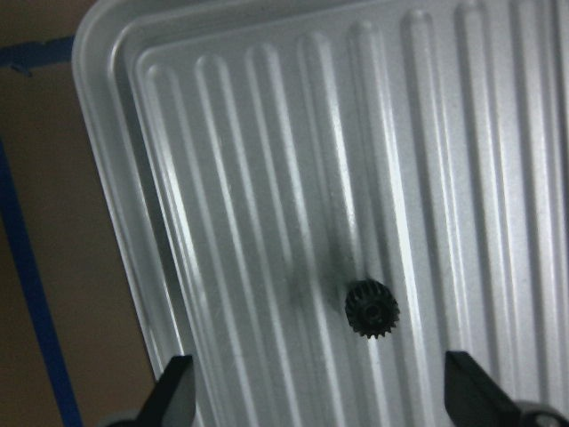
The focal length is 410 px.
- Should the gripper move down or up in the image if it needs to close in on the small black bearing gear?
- Up.
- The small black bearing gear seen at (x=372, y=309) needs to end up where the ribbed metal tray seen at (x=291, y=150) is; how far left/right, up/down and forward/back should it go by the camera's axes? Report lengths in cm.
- Left: 3.3 cm, then up: 6.5 cm, then back: 0.3 cm.
